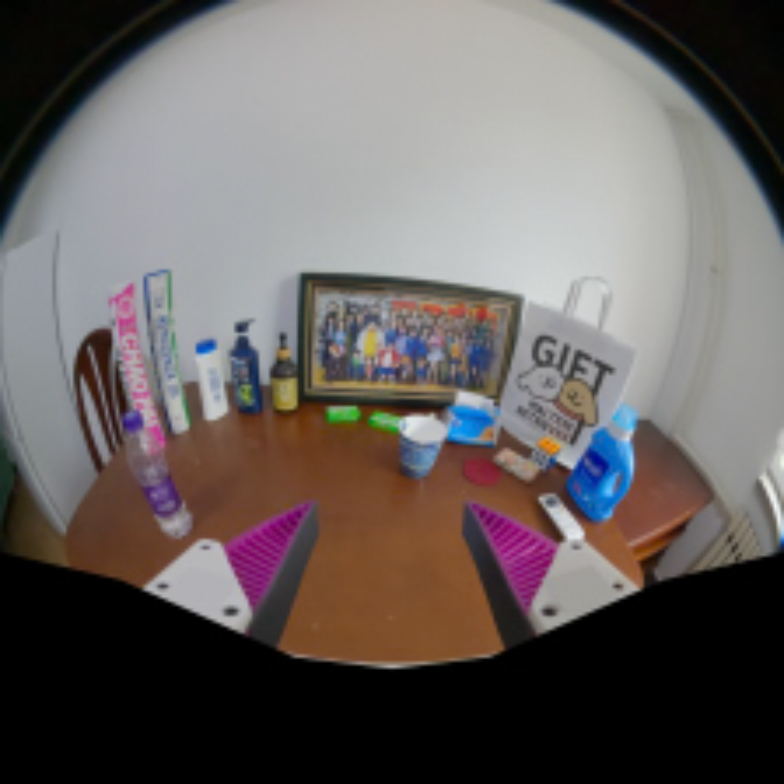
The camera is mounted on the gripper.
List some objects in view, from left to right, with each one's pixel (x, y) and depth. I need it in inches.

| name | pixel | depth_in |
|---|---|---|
| purple plastic water bottle | [145, 456] | 12.2 |
| dark blue pump bottle | [243, 355] | 25.8 |
| brown glass bottle | [285, 372] | 27.7 |
| small green box | [337, 414] | 29.5 |
| framed group photo | [362, 337] | 31.0 |
| small green box | [386, 421] | 29.3 |
| blue patterned paper cup | [421, 439] | 24.3 |
| blue tissue pack | [474, 425] | 28.1 |
| white remote control | [568, 526] | 18.7 |
| white gift bag | [568, 379] | 24.5 |
| blue detergent bottle | [603, 474] | 19.1 |

